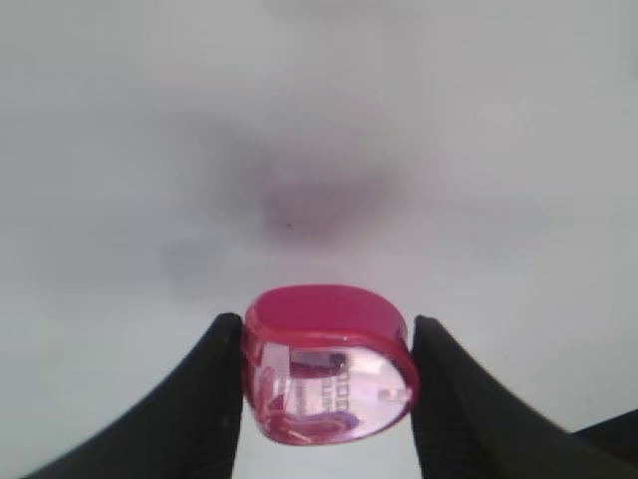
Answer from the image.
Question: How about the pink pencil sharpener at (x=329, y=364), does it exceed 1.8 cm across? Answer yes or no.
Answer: Yes.

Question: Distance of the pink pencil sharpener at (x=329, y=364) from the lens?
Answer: 9.8 cm.

